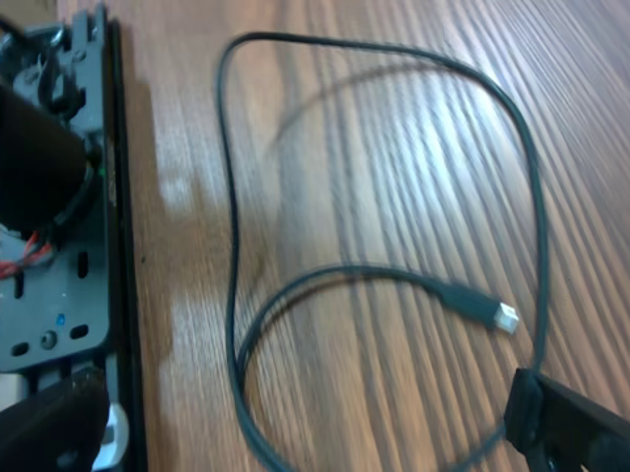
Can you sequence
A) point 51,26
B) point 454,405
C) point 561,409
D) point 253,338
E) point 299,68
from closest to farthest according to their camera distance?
1. point 561,409
2. point 454,405
3. point 253,338
4. point 299,68
5. point 51,26

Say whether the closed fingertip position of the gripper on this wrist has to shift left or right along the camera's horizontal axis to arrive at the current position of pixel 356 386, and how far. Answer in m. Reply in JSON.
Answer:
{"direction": "right", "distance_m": 0.019}

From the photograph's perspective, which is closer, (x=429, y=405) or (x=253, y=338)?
(x=429, y=405)

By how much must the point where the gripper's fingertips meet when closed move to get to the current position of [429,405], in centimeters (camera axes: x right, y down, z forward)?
(4.9, 3.7, 8.5)

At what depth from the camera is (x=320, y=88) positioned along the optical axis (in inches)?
9.79

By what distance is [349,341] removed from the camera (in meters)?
0.196

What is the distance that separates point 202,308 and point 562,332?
16.7cm

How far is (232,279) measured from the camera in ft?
0.727

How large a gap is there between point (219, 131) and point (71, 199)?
90 mm

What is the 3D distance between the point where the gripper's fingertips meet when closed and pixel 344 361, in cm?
10.3

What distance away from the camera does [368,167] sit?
0.734 ft

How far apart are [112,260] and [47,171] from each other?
5.2 centimetres

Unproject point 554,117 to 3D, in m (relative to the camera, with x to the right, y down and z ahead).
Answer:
(0.117, -0.058, 0.207)

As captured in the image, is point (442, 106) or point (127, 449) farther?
point (442, 106)

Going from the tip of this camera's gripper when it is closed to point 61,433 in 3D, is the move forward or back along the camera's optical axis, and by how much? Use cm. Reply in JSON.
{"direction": "back", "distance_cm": 1.8}

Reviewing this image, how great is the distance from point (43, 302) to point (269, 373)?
4.64 inches

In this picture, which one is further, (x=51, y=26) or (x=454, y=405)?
(x=51, y=26)

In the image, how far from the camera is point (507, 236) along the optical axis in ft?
0.637

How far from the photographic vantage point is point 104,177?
23.2cm

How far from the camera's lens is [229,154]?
24.9 centimetres

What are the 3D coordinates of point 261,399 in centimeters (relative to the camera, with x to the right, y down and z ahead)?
(-2.5, 7.6, 19.8)

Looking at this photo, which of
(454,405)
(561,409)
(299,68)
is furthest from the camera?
(299,68)

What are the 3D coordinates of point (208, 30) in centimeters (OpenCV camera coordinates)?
(-7.3, -14.0, 28.8)

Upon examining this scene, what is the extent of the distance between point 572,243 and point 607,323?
0.117 ft

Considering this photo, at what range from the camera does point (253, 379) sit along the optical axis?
202 millimetres

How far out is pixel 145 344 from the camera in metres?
0.223

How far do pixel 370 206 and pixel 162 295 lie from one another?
0.121m
